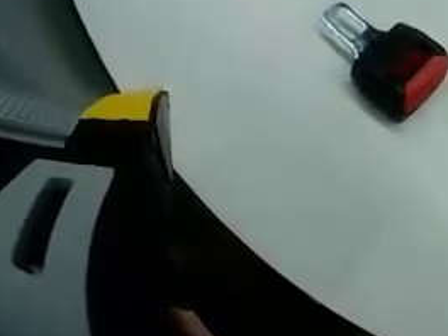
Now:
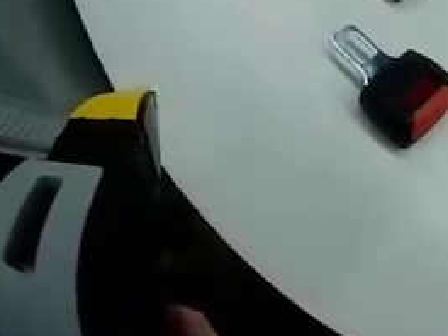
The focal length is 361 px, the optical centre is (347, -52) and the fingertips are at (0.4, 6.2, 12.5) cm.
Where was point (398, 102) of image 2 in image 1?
[390, 74]
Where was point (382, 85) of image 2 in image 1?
[373, 59]
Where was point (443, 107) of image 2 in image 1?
[435, 78]
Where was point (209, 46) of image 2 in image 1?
[204, 32]
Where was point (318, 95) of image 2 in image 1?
[311, 74]
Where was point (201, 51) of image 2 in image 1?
[196, 37]
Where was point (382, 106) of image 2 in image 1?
[374, 79]
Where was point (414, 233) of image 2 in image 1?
[413, 209]
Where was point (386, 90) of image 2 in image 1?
[376, 64]
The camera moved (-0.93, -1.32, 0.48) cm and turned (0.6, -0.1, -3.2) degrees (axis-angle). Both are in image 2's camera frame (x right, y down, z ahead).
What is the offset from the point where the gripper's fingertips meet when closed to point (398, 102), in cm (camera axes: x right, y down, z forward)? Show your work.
Same point in image 1: (390, 74)
Lens distortion: too large to triangulate
Depth by eye ≈ 20.5 cm
Right of the camera ≈ 3.1 cm
Down from the camera ≈ 9.4 cm
From the fingertips = (right, down, depth) − fingertips = (3.1, 9.4, 20.5) − (0.4, 6.2, 12.5) = (2.7, 3.2, 8.0) cm
Would the fingertips close on that exact spot? no
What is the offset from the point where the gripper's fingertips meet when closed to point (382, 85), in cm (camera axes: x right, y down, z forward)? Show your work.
Same point in image 1: (373, 59)
Lens distortion: too large to triangulate
Depth by eye ≈ 21.4 cm
Right of the camera ≈ 2.2 cm
Down from the camera ≈ 8.6 cm
From the fingertips = (right, down, depth) − fingertips = (2.2, 8.6, 21.4) − (0.4, 6.2, 12.5) = (1.8, 2.4, 8.9) cm
Would the fingertips close on that exact spot? no
